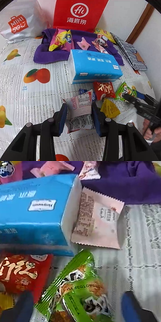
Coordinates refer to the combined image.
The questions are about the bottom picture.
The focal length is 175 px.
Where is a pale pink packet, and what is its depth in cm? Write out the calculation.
Location: (98, 221)
Edges: (78, 215), (117, 221)
Size in the image = √((117 - 78)² + (221 - 215)²) = 39 px
Real size ≈ 4.3 cm
Distance = focal length · real size / size in the image = 175 · 4.3 / 39 = 19.3 cm
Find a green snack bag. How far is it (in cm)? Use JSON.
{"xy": [83, 305], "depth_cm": 10.4}
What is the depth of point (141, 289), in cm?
15.1
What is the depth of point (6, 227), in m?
0.164
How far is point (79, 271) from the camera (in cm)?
12.7
